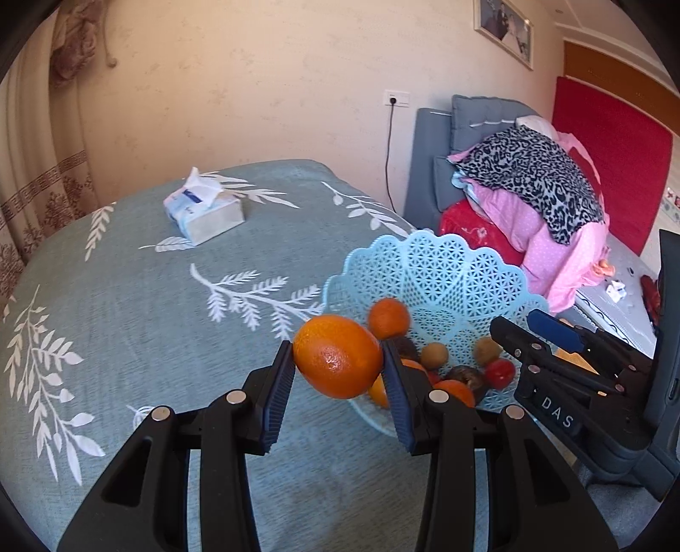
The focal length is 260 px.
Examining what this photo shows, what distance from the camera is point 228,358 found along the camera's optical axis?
21.5cm

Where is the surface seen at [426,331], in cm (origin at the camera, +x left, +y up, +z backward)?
(-8.6, -4.9, -24.0)

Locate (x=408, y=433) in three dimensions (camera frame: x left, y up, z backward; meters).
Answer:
(-0.021, -0.045, -0.065)

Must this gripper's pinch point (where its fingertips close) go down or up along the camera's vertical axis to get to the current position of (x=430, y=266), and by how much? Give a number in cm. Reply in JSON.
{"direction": "up", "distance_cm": 5.0}

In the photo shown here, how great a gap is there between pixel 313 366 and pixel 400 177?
1604 mm

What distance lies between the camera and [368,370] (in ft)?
0.341

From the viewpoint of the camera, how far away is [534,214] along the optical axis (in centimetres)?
89.3

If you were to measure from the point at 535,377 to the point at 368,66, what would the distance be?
4.699 feet

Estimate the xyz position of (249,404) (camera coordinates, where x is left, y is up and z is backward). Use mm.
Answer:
(27, -39, -72)

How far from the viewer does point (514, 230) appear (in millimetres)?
1032

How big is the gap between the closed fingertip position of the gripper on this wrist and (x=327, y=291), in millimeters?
82

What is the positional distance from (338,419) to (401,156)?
154.7cm

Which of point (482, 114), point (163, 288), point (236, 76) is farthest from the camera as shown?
point (482, 114)

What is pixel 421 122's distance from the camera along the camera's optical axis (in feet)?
4.190

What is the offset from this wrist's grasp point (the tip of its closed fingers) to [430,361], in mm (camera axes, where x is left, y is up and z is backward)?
(-76, -32, -66)

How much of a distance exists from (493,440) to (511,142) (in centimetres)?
166.0

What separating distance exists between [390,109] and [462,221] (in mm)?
734

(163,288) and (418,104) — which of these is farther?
(418,104)

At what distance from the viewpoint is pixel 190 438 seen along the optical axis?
5.9cm

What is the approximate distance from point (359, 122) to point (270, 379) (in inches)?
54.42

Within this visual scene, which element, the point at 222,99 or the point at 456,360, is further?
the point at 222,99

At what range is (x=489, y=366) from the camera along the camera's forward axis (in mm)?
186

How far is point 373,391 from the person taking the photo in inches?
6.49

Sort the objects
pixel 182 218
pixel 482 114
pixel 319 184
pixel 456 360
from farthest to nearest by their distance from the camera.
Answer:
pixel 482 114
pixel 319 184
pixel 182 218
pixel 456 360

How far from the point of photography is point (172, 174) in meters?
0.885

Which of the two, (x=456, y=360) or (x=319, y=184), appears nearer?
(x=456, y=360)

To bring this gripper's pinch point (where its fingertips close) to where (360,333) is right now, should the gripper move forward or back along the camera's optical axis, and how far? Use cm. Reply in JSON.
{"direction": "back", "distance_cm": 1.8}
